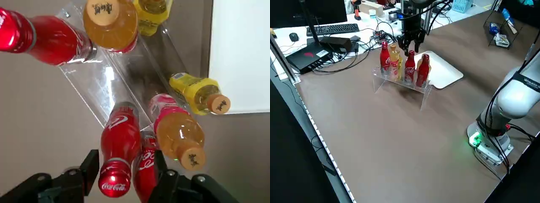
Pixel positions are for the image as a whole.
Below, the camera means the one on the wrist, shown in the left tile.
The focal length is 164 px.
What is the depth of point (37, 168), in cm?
51.5
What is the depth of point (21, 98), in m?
0.458
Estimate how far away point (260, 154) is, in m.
0.518
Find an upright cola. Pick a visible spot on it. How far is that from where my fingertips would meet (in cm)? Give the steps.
Where the fingertips would meet: at (127, 157), depth: about 15.6 cm
Upright cola: at (120, 140), depth: about 17.9 cm
Forward = object depth - fingertip depth = 17.9 - 15.6 = 2.3 cm
Right of the fingertips: about -0.8 cm
Down from the fingertips: about -1.1 cm
Total distance = sqrt(forward^2 + right^2 + down^2) = sqrt(2.3^2 + (-0.8)^2 + (-1.1)^2) = 2.7 cm
